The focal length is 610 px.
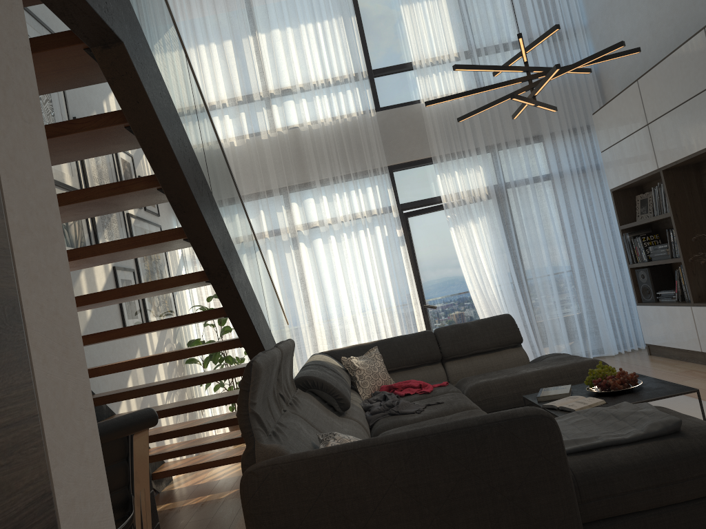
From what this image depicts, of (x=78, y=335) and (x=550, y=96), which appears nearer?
(x=78, y=335)

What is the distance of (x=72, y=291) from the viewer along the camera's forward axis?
0.80 meters

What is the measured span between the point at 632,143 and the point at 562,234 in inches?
52.4

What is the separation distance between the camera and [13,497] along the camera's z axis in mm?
588

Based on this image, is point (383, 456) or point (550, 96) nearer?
point (383, 456)

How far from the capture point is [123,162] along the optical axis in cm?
528

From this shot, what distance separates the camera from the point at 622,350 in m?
6.38

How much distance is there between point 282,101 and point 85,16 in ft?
16.7

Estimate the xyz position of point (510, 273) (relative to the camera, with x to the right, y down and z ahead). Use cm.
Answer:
(165, 9, 641)

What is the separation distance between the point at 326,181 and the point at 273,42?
1.70 m

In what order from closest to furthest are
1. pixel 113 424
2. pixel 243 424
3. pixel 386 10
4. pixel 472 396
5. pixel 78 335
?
pixel 78 335 → pixel 113 424 → pixel 243 424 → pixel 472 396 → pixel 386 10

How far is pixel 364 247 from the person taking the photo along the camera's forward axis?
6586 millimetres

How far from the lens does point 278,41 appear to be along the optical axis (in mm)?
6748

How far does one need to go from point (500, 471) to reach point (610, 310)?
507 cm

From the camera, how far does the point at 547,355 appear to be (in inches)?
189

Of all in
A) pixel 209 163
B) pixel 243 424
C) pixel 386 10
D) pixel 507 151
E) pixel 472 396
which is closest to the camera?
pixel 243 424

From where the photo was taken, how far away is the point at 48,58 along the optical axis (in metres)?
1.89

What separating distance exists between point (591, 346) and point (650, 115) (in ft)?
8.32

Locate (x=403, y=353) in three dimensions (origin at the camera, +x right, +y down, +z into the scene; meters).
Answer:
(0.40, 0.70, 4.77)

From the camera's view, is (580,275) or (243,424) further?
(580,275)

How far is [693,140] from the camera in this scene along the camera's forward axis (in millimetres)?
4592

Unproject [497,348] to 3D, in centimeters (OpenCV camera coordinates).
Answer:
(112, 66, 476)

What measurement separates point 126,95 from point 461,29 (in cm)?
542
